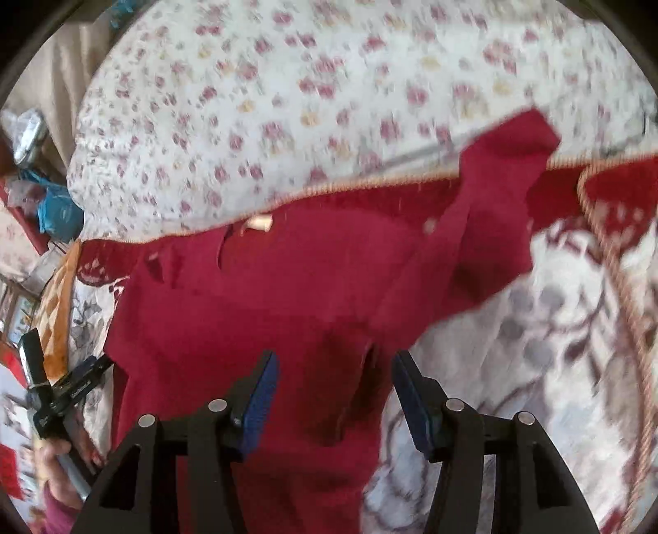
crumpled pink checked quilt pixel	Not in view.
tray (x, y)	Not in view.
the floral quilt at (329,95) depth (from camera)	25.1 cm.
